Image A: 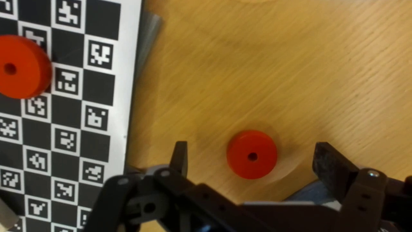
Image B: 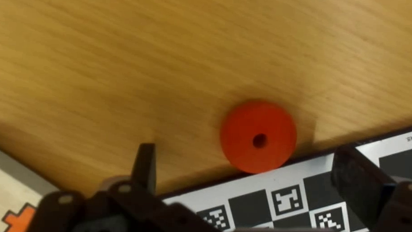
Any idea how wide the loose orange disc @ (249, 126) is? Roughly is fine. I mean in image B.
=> 4 cm
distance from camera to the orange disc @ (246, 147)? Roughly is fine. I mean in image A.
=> 17 cm
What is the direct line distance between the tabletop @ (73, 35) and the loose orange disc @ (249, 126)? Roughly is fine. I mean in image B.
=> 9 cm
